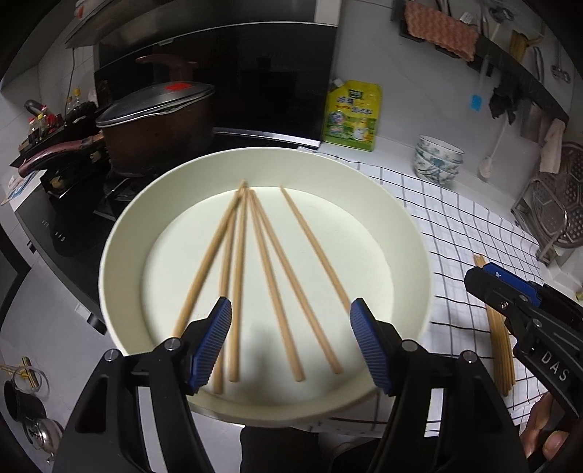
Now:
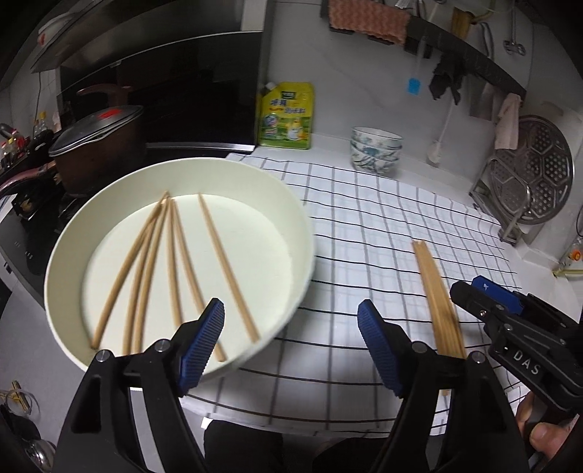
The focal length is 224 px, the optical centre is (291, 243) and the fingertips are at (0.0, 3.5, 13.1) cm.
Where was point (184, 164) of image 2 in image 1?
[266, 152]
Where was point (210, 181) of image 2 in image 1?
[295, 174]
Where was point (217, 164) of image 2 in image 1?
[303, 156]
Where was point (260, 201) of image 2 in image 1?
[353, 203]
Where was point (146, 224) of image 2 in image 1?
[228, 213]
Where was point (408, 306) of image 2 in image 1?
[474, 316]
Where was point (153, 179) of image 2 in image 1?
[230, 164]
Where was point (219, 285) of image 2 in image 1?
[325, 290]
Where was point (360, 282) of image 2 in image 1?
[439, 292]
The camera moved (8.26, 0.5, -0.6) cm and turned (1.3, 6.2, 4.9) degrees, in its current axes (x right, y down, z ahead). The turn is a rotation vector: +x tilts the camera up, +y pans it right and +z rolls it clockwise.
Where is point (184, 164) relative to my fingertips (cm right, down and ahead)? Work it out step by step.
In image 1: (266, 152)
Lens distortion: too large to triangulate
Depth ≈ 27.3 cm
Right of the camera ≈ -15.0 cm
Down from the camera ≈ -11.2 cm
Offset = (right, down, depth) - fingertips = (-15.0, -11.2, 27.3) - (0.0, 3.5, 13.1) = (-15.0, -14.7, 14.2) cm
Between the fingers? no
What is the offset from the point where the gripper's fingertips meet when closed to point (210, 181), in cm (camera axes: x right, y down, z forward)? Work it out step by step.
In image 1: (295, 174)
Lens distortion: too large to triangulate
Depth ≈ 29.3 cm
Right of the camera ≈ -11.5 cm
Down from the camera ≈ -8.9 cm
Offset = (right, down, depth) - fingertips = (-11.5, -8.9, 29.3) - (0.0, 3.5, 13.1) = (-11.5, -12.4, 16.2) cm
Between the fingers? no
